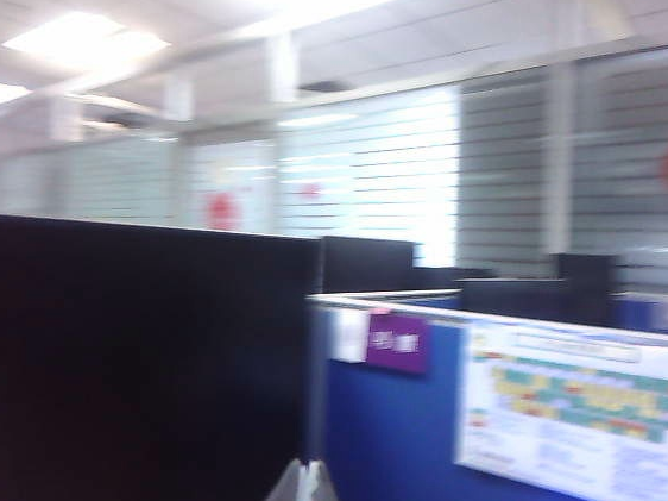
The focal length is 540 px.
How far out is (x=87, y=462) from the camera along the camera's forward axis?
1.532 ft

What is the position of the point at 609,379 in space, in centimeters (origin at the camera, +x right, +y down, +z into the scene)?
(33.6, 15.7, 64.7)

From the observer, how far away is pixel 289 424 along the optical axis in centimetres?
66.2

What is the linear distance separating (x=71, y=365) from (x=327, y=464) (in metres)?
0.599

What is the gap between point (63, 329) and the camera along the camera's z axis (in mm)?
446

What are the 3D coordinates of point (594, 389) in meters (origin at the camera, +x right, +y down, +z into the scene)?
(0.323, 0.172, 0.657)

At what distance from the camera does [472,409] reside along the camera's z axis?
76.2cm

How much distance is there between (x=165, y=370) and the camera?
1.707 feet

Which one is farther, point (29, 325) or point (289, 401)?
point (289, 401)

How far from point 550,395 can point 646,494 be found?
14.8cm

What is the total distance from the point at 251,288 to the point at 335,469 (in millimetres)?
480

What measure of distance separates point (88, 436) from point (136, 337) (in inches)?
3.47

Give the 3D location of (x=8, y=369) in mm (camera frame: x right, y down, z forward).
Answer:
(-242, 89, 416)

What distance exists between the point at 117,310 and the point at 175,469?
17.6 cm

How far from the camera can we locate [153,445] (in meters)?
0.516

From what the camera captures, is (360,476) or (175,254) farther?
(360,476)

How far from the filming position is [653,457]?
0.612 metres

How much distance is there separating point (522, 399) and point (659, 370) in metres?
0.172

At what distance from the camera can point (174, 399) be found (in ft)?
1.738

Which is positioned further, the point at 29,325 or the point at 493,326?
the point at 493,326

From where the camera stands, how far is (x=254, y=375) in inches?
24.05

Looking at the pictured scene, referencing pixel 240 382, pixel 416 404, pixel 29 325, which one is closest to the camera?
pixel 29 325

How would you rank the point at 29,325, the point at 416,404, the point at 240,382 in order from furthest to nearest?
1. the point at 416,404
2. the point at 240,382
3. the point at 29,325
